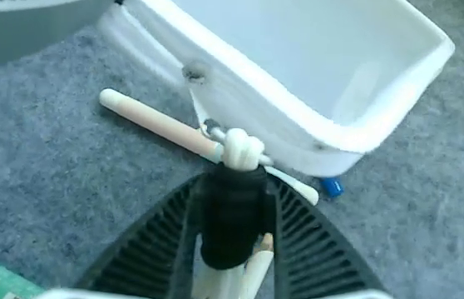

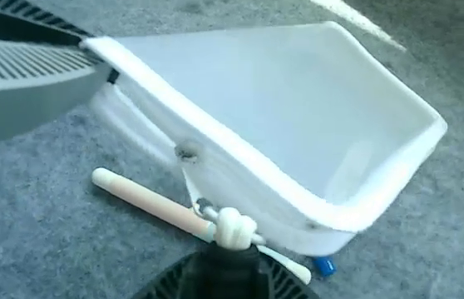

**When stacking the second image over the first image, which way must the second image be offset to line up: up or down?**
up

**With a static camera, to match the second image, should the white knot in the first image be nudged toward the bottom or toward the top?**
toward the bottom

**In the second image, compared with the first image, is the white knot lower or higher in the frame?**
lower

